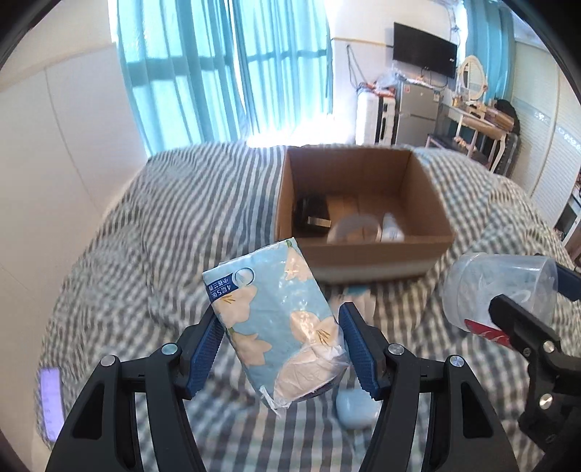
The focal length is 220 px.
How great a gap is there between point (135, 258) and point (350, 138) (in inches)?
82.71

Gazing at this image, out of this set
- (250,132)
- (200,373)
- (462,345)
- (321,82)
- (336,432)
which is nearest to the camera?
(200,373)

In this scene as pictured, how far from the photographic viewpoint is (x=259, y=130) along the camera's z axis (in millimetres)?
1987

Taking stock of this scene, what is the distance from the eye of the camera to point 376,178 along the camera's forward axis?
0.350 meters

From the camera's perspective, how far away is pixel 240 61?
141.3 cm

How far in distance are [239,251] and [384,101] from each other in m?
1.735

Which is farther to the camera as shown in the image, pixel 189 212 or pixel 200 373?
pixel 189 212

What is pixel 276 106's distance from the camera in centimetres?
183.0

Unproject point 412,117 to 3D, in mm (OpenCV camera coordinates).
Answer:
(1067, -1068, 1373)

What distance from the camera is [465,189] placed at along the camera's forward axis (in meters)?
0.314

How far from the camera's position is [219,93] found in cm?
125.8

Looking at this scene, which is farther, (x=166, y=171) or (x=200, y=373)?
(x=166, y=171)

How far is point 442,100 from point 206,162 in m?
2.077

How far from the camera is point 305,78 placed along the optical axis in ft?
5.254

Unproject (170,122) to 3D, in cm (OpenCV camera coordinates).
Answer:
(-56.6, -63.2, 88.9)

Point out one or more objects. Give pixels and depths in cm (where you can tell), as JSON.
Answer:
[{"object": "open cardboard box", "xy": [363, 251], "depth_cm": 22.5}, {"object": "light-blue flowered tissue pack", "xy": [275, 319], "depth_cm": 9.4}, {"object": "jar", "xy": [501, 289]}, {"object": "checked blanket", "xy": [145, 254], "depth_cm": 35.3}, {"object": "white toy", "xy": [353, 292], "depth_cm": 25.7}]

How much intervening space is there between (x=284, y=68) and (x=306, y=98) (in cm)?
37.1

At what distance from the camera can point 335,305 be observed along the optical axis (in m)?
0.268
